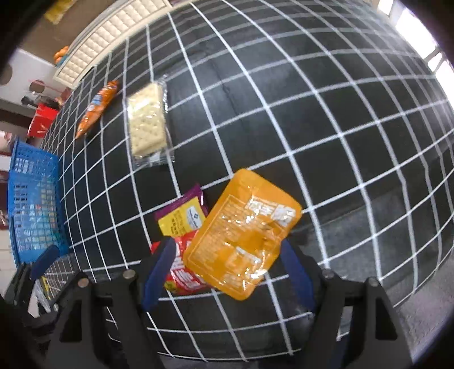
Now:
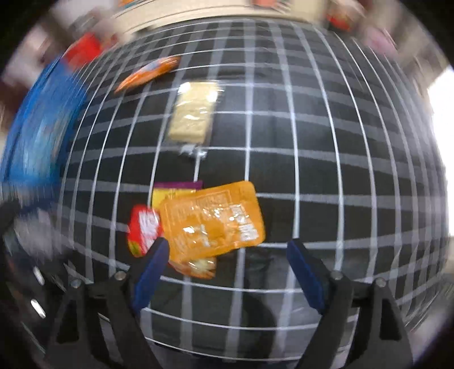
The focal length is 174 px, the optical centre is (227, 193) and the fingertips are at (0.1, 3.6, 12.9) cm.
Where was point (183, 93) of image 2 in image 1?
[129, 109]
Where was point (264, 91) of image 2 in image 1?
[206, 65]
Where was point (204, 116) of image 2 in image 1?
[155, 119]
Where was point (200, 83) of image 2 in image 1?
[140, 91]
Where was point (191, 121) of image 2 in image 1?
[146, 130]
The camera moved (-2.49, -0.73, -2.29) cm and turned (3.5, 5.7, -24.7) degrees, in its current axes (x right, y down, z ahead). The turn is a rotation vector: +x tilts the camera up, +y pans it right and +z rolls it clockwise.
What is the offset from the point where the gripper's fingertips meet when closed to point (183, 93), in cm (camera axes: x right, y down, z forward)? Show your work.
Same point in image 1: (129, 109)
Lens distortion: too large to triangulate
Depth by eye ≈ 17.7 cm
Right of the camera ≈ -5.2 cm
Down from the camera ≈ -11.8 cm
Offset = (right, down, depth) − fingertips = (-5.2, -11.8, 17.7) − (0.1, 3.6, 12.9) = (-5.3, -15.4, 4.8) cm
Would closing now pinch that exact spot? no
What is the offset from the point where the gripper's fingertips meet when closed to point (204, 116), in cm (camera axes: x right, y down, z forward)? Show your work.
Same point in image 1: (155, 119)
Lens distortion: large, but it has little effect on this depth
With the camera's turn undone = (155, 119) rotated by (-3.5, -5.7, 24.7) degrees = (173, 102)
Parallax in x = 173 − 204 = -31 px
Pixels from centre = 173 − 227 = -54 px
Depth = (focal length × move right − pixels from centre × move ahead) / parallax = (174 × (-2.49) − (-54) × (-2.29)) / (-31) = (-433.26 − 123.66) / (-31) = -556.92 / (-31) = 18.0 cm
Right of the camera ≈ -2.7 cm
Down from the camera ≈ -8.6 cm
Offset = (right, down, depth) − fingertips = (-2.7, -8.6, 18.0) − (0.1, 3.6, 12.9) = (-2.8, -12.2, 5.1) cm
Would closing now pinch that exact spot? no
